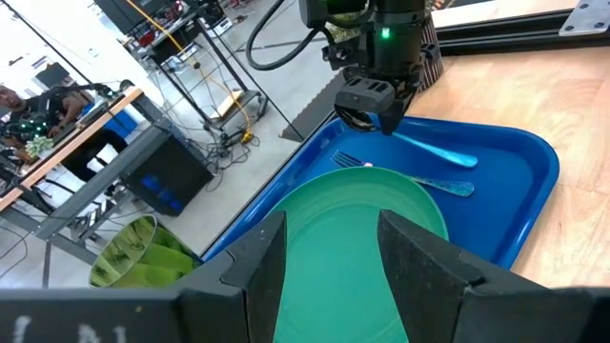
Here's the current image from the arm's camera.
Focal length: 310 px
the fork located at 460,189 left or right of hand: right
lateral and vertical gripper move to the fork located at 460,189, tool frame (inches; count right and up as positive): (7, -3)
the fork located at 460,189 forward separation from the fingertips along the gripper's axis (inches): 9
